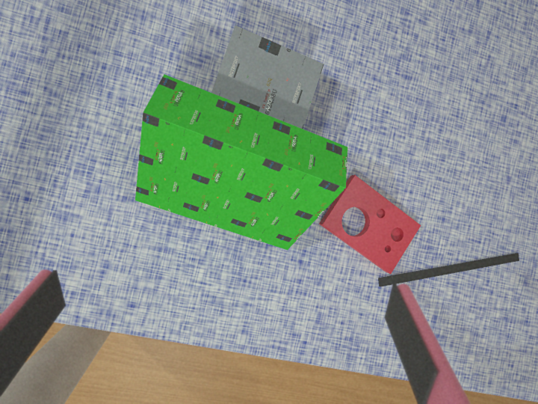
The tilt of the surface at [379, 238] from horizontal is 0°.
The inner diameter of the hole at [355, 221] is 1.4 in.
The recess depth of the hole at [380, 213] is 0.2 in.
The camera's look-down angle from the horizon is 79°.
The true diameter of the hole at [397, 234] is 0.7 in.
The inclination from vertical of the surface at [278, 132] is 58°.
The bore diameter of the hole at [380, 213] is 0.5 in.
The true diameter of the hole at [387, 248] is 0.3 in.
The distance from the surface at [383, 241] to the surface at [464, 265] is 4.9 in.
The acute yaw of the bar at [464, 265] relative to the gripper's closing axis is 10°.
